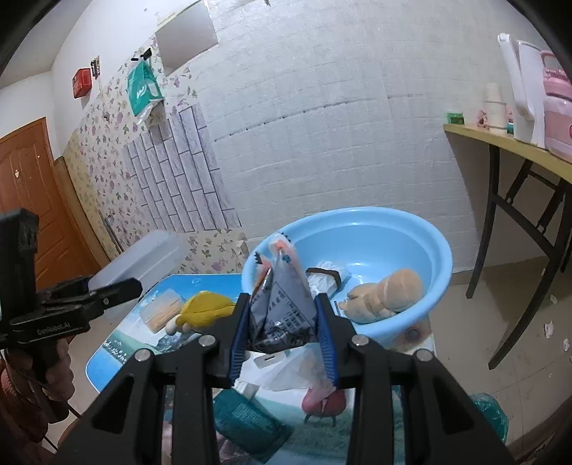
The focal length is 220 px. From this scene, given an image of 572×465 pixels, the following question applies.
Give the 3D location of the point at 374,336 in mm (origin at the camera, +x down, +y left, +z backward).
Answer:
(70, -67, -141)

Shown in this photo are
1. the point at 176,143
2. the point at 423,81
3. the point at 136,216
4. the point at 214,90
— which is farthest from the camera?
the point at 136,216

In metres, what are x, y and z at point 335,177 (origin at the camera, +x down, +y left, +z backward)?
(-0.232, -0.188, -0.757)

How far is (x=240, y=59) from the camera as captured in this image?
0.59 metres

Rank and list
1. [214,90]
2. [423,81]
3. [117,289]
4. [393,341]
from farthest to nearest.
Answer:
[214,90], [423,81], [393,341], [117,289]

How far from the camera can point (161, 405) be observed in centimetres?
5.1

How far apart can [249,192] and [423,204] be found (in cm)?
69.9

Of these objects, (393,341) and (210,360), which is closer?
(210,360)

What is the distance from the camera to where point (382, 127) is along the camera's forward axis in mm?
613

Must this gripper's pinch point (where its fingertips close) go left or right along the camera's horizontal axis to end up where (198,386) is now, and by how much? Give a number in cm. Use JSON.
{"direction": "left", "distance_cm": 2.6}

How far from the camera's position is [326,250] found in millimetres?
361

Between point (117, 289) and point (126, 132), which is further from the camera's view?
point (126, 132)

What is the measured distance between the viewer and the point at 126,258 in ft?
0.58

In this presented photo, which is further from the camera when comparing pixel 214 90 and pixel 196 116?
pixel 196 116

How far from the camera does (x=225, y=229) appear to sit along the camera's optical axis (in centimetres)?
102.6

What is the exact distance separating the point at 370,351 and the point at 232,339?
5.2cm

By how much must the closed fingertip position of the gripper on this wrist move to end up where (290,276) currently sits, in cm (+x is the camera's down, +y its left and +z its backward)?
(-1.9, -0.2, 2.1)

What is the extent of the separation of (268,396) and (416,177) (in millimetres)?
789

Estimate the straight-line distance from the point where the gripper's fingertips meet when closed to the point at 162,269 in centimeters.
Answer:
12.2

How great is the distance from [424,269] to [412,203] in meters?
0.60

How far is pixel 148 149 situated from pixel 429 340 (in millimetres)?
1247

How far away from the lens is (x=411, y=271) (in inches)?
7.47

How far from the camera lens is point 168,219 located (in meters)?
1.10

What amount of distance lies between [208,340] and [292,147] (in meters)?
0.77

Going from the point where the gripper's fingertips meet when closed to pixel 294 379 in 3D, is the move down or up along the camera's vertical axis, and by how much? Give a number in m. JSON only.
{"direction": "down", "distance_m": 0.120}

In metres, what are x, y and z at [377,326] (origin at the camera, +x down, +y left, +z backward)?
(0.063, -0.070, -0.145)

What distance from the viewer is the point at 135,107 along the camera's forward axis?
681 millimetres
